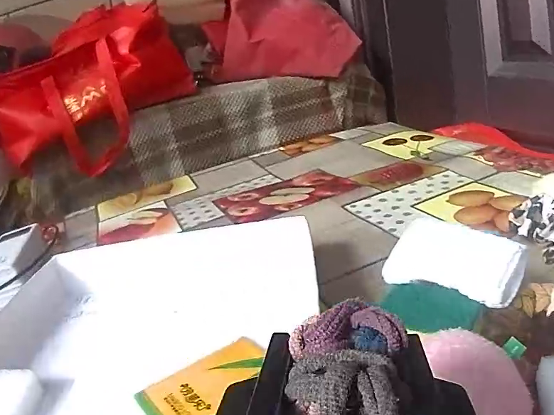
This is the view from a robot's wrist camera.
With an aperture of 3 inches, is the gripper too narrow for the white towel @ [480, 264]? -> No
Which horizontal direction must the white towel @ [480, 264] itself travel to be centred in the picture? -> Left
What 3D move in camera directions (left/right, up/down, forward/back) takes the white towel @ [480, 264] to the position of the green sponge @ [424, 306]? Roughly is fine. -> 1 inch left; 1 inch down; 0 inches forward
